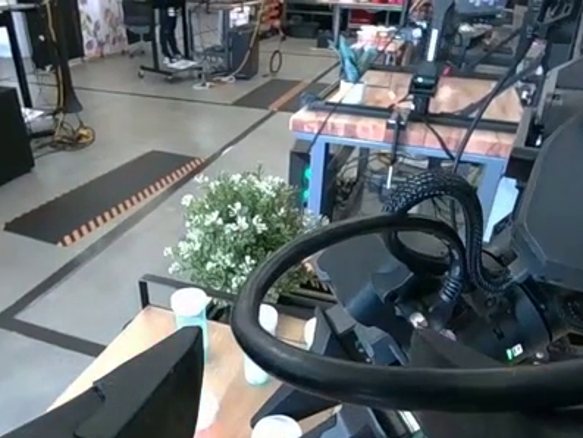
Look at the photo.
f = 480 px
Q: By how much, and which way, is the white cap at <190, 300> off to the side of the gripper? Write numbers in words.
A: Left by seven centimetres.
Q: Moving forward 10 centimetres along where it's aimed, does the hand stay short of the white cap at <190, 300>?
A: Yes.
